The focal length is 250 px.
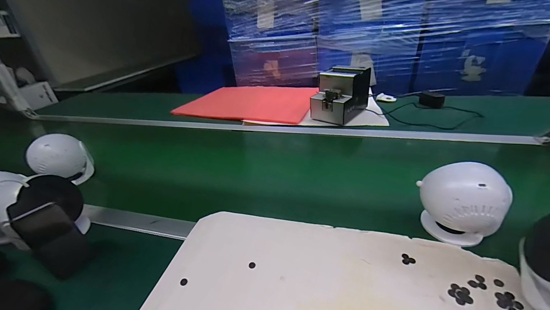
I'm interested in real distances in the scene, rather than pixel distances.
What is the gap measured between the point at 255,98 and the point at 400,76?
625 millimetres

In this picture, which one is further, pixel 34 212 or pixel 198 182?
pixel 198 182

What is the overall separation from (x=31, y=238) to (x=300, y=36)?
107.0 centimetres

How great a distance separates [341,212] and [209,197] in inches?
27.47

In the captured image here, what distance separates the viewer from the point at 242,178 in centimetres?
114.7

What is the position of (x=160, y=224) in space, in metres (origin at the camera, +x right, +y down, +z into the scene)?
(-0.226, 0.136, 0.484)

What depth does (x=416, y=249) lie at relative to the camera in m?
0.379

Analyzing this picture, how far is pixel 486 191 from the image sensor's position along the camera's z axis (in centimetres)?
33.2

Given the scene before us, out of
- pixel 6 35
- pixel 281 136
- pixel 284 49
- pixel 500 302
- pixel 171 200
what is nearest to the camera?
pixel 500 302

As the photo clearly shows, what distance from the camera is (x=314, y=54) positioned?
1.103 metres

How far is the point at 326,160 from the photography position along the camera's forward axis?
1.293m

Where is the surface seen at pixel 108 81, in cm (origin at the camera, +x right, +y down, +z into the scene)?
(-133.0, -58.6, 195.8)

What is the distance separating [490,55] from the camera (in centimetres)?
95.1

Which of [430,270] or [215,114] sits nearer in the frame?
[430,270]

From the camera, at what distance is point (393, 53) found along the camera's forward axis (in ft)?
3.338

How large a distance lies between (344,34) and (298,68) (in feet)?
0.791

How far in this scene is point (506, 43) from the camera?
891 mm

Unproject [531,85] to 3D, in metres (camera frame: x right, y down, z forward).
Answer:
(1.243, -0.335, 1.189)

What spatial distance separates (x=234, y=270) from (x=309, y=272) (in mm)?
113

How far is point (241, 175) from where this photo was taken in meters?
1.140

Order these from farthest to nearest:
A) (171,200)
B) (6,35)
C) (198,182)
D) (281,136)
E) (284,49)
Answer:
(6,35), (281,136), (284,49), (198,182), (171,200)

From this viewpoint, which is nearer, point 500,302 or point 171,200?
point 500,302

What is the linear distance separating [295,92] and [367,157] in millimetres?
514
